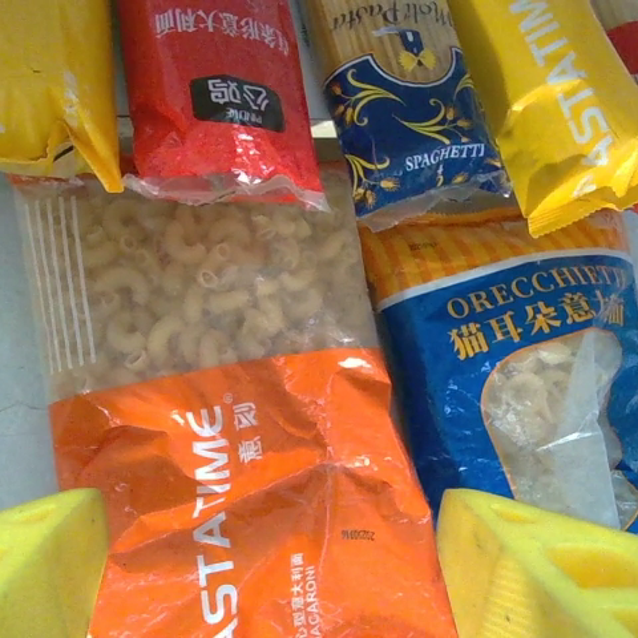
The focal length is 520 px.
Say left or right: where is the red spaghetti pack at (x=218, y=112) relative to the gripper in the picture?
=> left
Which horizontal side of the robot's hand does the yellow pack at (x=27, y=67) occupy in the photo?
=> left
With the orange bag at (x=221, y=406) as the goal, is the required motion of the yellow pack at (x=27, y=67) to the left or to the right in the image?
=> right
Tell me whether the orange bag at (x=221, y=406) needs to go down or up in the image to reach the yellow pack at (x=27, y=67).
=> up
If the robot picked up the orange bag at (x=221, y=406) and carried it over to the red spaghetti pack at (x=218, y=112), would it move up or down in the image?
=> up
